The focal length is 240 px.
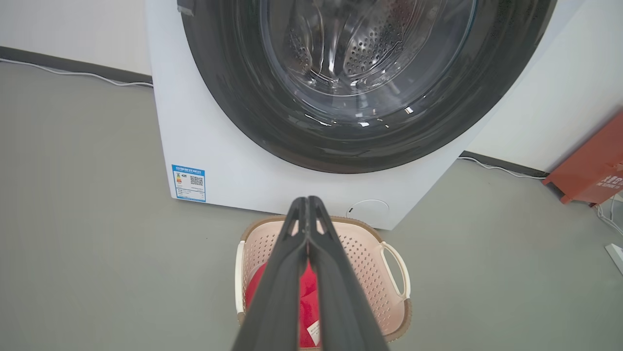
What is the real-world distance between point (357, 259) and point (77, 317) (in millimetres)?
517

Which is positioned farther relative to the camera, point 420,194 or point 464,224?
point 464,224

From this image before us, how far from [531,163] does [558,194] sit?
209mm

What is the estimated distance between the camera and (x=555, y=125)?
967 millimetres

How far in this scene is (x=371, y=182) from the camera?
1.770ft

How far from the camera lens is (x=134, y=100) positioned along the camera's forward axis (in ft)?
2.68

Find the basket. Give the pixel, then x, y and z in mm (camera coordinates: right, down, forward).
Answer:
[362,253], at (115, 185, 518)

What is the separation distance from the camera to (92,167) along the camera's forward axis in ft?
1.93

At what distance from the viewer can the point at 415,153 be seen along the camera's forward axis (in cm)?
43.3

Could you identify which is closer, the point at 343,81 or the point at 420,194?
the point at 343,81

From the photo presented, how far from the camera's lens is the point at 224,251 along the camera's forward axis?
521 mm

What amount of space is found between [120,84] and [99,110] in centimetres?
17.8

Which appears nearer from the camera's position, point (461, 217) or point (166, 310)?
point (166, 310)

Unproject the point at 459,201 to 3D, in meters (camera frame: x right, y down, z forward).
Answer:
(0.555, 0.118, 0.871)

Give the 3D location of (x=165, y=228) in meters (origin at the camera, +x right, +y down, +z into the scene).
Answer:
(-0.323, 0.133, 0.525)

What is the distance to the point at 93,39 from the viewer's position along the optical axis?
2.538 feet

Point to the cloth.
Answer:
(253, 293)

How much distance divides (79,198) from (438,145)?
2.531 ft

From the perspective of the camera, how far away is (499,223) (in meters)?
0.84
